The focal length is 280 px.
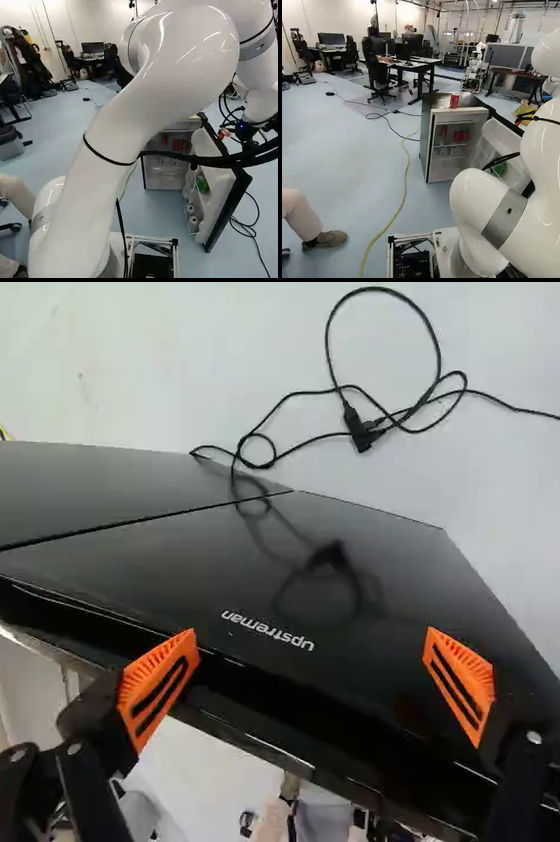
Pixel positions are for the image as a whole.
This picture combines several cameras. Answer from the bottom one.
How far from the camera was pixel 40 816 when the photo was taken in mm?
89

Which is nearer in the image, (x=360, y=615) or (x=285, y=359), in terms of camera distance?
(x=360, y=615)

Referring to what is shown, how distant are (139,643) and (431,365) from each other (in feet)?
2.97

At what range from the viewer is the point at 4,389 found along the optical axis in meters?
1.30

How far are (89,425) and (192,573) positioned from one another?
4.102ft

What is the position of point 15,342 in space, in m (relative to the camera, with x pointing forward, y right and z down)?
(1.202, -1.043, -0.866)

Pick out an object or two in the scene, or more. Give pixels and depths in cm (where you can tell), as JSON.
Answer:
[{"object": "black cable", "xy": [417, 411]}, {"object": "glossy black door", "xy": [336, 574], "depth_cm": 30.1}]

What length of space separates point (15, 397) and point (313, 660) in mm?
1750

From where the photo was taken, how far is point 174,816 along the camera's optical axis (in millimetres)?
1849

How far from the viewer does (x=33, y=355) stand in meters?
1.19

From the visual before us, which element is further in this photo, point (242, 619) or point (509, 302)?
point (509, 302)

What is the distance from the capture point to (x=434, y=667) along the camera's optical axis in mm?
154

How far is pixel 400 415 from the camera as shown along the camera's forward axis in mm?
757

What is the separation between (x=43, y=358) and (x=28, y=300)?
0.691 ft

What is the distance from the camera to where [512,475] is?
69.2cm

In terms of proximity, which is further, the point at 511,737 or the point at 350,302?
the point at 350,302

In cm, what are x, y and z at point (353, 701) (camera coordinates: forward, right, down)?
(14.7, 4.1, 7.7)

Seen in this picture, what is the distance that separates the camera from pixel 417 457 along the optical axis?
0.77 m
